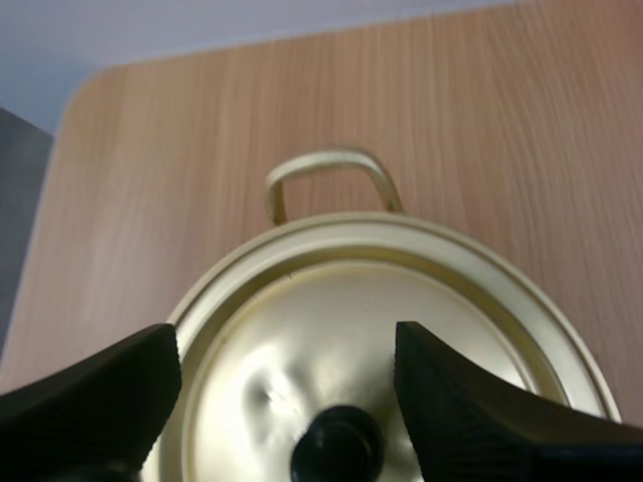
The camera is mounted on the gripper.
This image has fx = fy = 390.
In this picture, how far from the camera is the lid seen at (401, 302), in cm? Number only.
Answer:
15.1
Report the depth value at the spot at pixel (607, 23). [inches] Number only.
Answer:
9.1
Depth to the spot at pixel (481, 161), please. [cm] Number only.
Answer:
22.7
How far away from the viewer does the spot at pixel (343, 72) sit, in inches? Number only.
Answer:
10.5
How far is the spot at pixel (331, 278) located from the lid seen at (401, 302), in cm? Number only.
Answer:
2.9
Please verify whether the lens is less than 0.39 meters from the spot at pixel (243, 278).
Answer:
Yep.
